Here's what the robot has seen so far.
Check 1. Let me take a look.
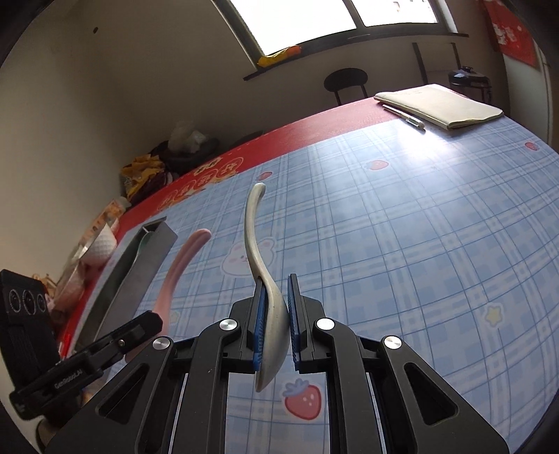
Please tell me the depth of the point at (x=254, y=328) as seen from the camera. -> 7.7 cm
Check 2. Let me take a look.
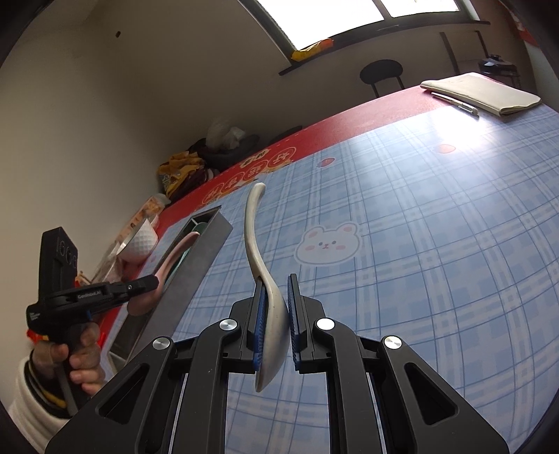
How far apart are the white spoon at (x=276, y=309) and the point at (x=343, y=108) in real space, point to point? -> 125.0 cm
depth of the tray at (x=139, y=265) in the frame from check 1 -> 26.3 cm
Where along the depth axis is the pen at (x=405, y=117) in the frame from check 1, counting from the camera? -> 28.0 cm
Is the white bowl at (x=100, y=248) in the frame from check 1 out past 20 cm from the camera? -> Yes
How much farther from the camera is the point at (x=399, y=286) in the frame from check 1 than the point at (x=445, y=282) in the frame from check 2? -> 2.2 cm
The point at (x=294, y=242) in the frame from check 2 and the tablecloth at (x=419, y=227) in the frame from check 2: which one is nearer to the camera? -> The tablecloth at (x=419, y=227) in the frame from check 2
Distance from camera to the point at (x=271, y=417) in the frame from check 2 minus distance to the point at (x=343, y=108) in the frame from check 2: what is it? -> -92.7 cm
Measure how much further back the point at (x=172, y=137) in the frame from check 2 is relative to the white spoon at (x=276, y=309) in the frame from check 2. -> 109.5 cm
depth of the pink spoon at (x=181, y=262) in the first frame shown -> 17.5 cm
